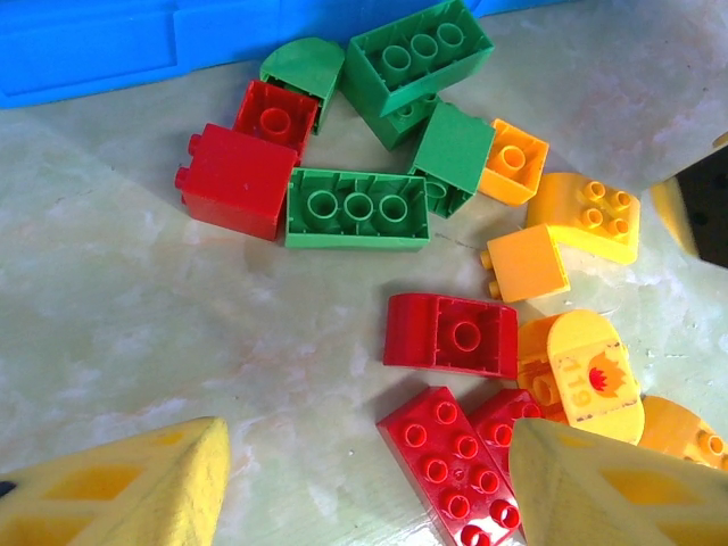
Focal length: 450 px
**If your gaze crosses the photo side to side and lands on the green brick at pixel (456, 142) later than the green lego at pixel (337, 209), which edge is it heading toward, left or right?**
right

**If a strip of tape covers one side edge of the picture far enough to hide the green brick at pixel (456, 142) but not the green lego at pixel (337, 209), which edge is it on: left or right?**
right

